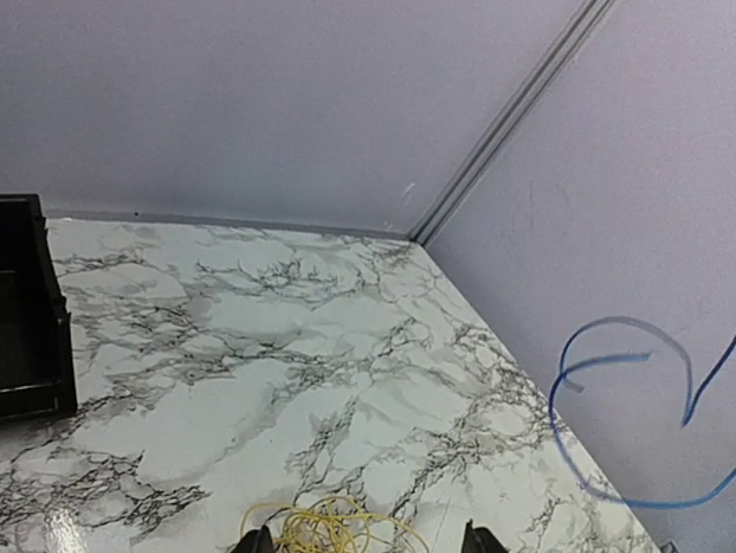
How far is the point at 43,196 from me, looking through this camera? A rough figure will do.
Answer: Maybe 42 cm.
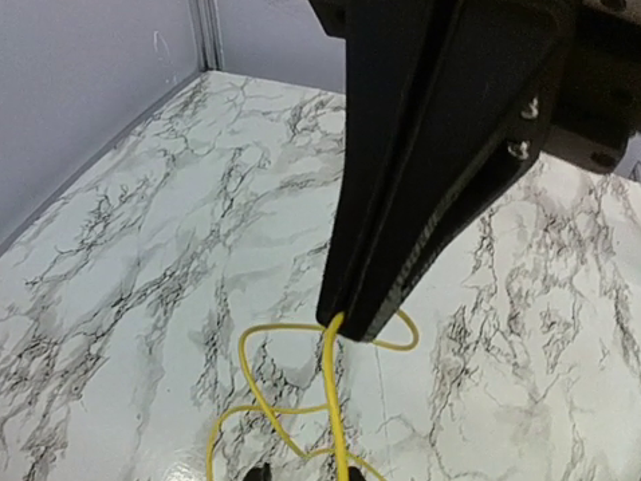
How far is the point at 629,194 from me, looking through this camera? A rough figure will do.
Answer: Maybe 50 cm.
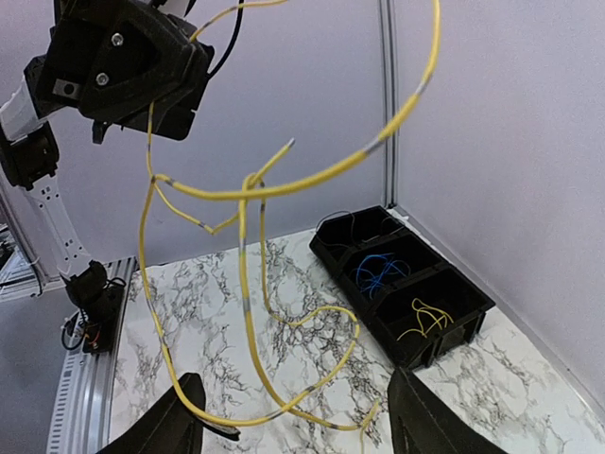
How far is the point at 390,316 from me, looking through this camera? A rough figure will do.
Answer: Maybe 52 cm.
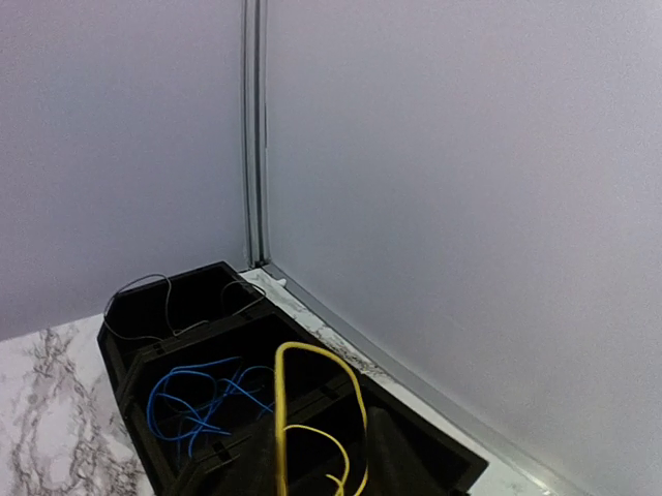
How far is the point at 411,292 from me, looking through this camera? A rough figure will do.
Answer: Maybe 37 cm.
